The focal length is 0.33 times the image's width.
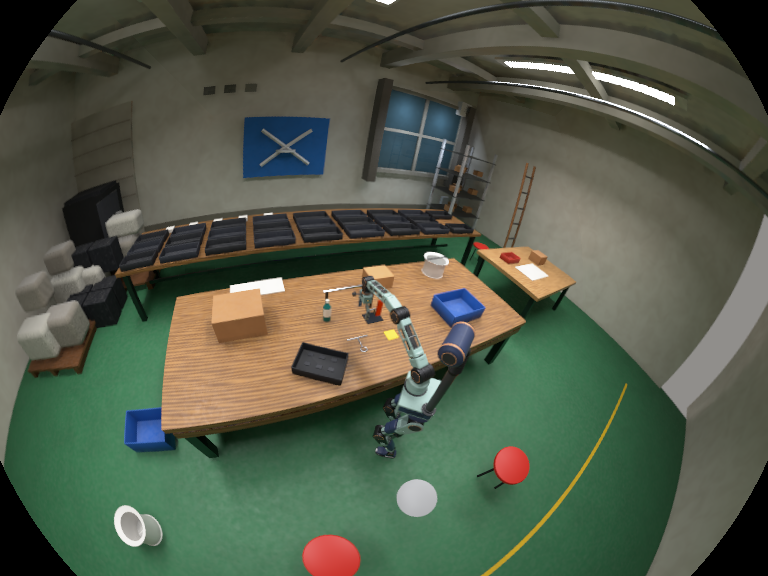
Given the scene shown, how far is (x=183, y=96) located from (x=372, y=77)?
4238 mm

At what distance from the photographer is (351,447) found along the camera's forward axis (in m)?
1.945

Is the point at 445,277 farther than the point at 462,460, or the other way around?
the point at 445,277

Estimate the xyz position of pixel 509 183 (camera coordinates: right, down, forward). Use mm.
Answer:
(3399, -2830, 5895)

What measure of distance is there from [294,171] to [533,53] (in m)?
5.151

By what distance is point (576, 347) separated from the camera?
139.48 inches

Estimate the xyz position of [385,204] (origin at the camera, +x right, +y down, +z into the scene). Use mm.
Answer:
(42, -2347, 6871)

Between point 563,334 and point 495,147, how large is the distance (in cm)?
530.9

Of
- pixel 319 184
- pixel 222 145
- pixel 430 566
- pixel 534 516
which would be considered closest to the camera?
pixel 430 566

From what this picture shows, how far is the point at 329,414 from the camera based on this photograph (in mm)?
2179

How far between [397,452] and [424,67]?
25.423ft

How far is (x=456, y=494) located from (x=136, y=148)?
764.6 cm

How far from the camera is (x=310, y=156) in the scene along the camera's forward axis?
5082 millimetres

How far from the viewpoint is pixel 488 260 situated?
12.677 ft

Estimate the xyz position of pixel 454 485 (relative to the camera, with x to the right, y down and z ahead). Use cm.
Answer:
(63.3, 177.2, 173.3)

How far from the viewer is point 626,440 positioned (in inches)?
77.47

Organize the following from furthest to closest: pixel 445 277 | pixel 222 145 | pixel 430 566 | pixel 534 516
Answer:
pixel 222 145
pixel 445 277
pixel 534 516
pixel 430 566

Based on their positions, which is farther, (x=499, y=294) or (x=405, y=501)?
(x=499, y=294)

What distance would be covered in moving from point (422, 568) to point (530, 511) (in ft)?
3.824

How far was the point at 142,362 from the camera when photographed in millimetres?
1940

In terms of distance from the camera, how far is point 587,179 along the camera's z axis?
396.6 centimetres

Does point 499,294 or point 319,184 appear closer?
point 499,294

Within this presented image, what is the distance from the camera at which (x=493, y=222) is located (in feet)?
21.884
